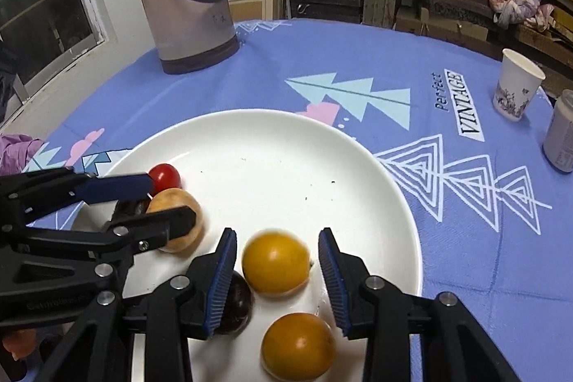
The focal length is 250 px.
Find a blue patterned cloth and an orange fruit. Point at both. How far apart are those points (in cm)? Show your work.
Blue patterned cloth: at (485, 252), depth ≈ 13.9 cm
Orange fruit: at (276, 264), depth ≈ 12.1 cm
Difference across the image ≈ 16.5 cm
Depth difference = 13.9 - 12.1 = 1.8 cm
Total distance = √(difference across the image² + depth difference²) = √(16.5² + 1.8²) = 16.6 cm
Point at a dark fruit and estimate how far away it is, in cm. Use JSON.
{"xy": [239, 303], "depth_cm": 12.3}
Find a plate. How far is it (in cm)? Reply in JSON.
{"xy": [280, 166], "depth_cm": 20.9}
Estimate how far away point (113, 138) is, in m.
0.30
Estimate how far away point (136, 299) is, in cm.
7.0
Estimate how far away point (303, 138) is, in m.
0.21
